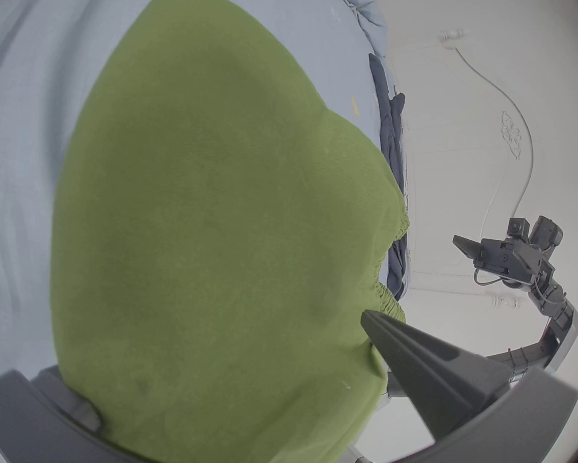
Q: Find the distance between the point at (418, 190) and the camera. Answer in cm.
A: 75.6 centimeters
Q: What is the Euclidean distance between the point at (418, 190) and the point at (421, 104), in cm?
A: 46.6 centimeters
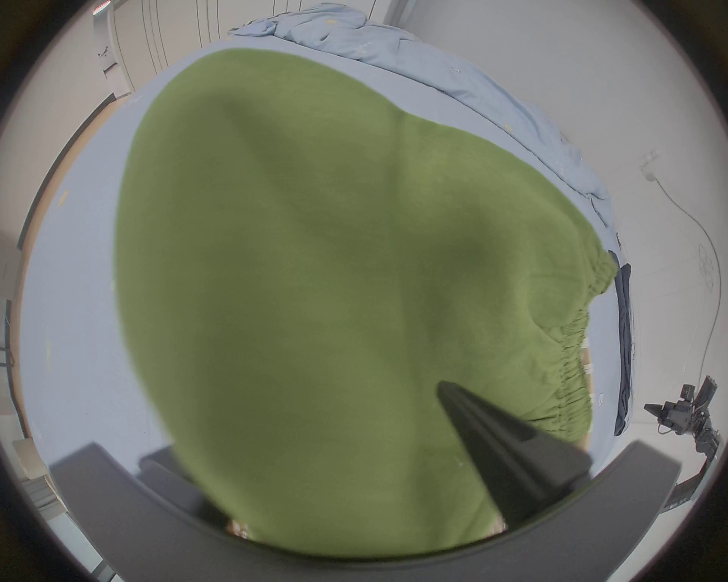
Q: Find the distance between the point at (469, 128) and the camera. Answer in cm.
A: 26.6 centimeters
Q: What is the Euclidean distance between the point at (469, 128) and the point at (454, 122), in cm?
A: 3.7 centimeters
